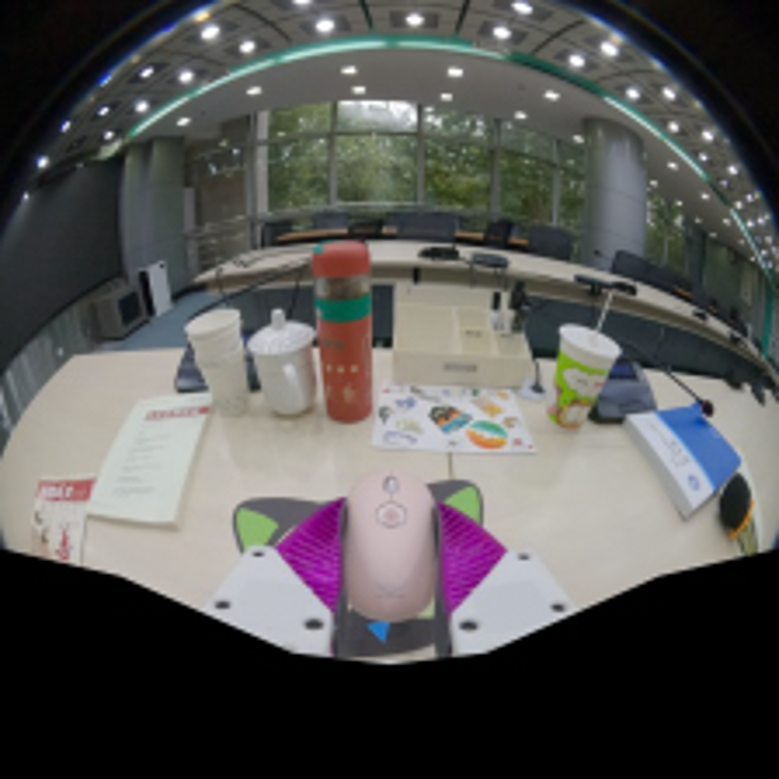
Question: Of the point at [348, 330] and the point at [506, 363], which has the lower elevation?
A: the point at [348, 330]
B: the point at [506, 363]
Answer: B

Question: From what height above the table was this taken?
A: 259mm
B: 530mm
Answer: A

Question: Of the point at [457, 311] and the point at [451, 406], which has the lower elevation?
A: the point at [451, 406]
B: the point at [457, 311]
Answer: A

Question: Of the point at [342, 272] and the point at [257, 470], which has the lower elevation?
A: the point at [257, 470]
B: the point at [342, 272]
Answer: A

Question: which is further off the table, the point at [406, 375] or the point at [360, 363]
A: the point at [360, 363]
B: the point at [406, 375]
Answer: A

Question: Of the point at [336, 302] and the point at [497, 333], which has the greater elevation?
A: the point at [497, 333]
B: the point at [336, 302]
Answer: B

